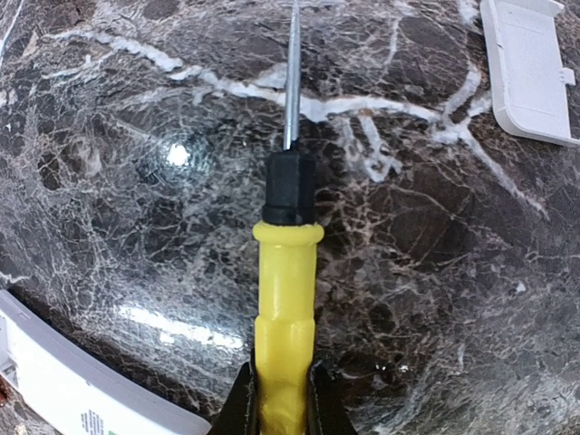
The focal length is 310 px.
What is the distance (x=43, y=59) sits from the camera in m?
0.107

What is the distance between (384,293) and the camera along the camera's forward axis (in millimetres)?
91

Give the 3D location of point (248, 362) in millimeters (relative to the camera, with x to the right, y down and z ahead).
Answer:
(-10, 43, 85)

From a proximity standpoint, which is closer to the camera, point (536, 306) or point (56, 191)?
point (536, 306)

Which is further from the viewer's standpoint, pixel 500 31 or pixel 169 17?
pixel 169 17

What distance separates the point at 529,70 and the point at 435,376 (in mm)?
111

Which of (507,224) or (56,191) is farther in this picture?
(56,191)

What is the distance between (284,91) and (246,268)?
5.7cm

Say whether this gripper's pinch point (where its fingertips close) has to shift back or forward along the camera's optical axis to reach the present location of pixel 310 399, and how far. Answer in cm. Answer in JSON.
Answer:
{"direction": "back", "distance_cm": 2.3}

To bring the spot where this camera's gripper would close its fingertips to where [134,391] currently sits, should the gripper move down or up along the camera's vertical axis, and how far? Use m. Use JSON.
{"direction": "down", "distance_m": 0.017}

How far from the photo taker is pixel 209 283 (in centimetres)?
10.0

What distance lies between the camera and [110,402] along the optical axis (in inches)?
3.63

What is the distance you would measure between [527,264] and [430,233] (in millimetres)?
41

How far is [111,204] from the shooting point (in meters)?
0.104

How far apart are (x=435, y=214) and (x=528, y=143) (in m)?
0.044

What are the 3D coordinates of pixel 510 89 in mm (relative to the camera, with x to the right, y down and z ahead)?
(74, -41, 75)

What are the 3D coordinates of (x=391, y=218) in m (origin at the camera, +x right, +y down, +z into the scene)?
(0.033, 0.000, 0.089)

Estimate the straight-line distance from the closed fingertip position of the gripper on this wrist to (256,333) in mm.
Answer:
24

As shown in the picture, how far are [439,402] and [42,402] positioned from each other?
7.02 inches

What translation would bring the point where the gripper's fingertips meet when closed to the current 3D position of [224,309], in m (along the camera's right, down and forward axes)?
(-0.019, -0.021, 0.006)

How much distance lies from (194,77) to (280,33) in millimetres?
33

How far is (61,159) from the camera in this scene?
0.351 feet

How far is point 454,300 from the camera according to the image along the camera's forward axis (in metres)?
0.088

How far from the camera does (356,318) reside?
0.306ft

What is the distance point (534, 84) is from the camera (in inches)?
2.88
